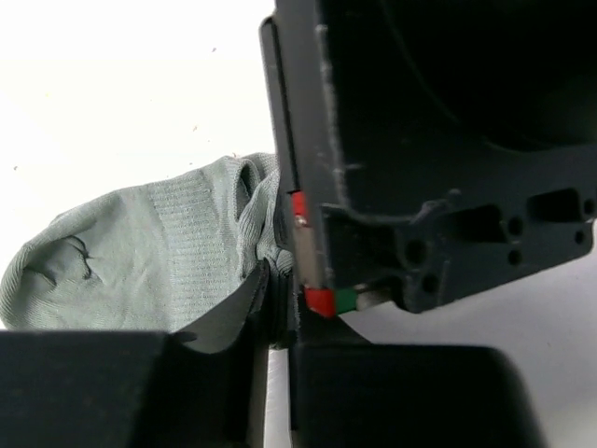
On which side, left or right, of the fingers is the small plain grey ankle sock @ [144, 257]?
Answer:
Left.
